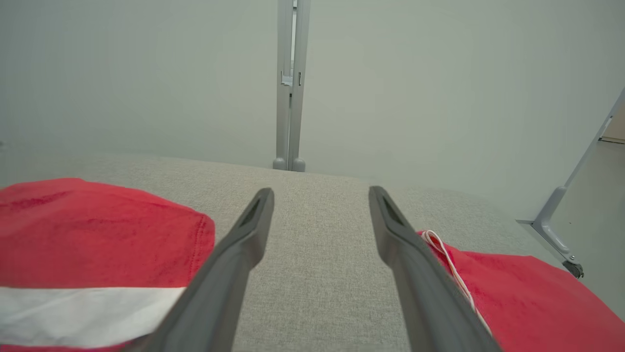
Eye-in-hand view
In this photo, does the folded garment located at (97,234) lie less than 40 centimetres from the point the shot was taken from?
Yes.
Determine the additional camera distance of the spot at (83,140) over the spot at (356,290).
Approximately 48.0 centimetres.
Need depth of the spot at (201,295) from the camera.
Approximately 6.3 centimetres.
